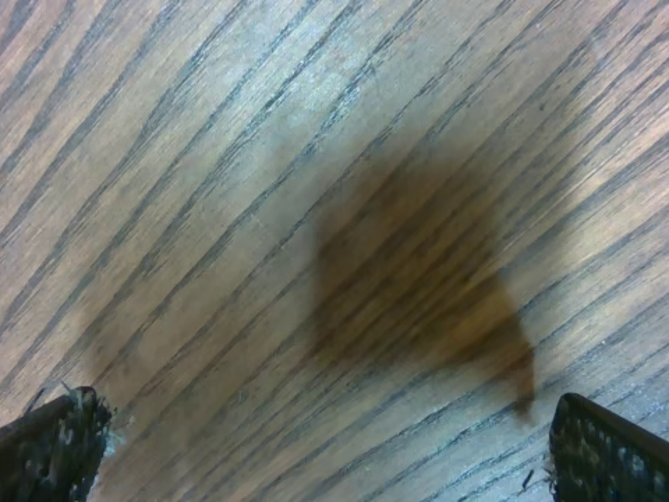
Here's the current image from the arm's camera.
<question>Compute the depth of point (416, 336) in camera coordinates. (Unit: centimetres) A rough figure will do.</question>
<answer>about 10 cm</answer>
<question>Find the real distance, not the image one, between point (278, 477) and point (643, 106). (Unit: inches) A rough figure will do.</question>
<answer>about 5 in</answer>
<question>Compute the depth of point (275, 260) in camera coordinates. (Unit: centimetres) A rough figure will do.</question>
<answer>about 10 cm</answer>
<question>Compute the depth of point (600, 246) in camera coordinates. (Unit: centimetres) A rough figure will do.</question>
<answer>about 10 cm</answer>
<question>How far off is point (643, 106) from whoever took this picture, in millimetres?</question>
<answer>about 93 mm</answer>
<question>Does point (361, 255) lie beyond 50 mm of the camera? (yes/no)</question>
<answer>yes</answer>
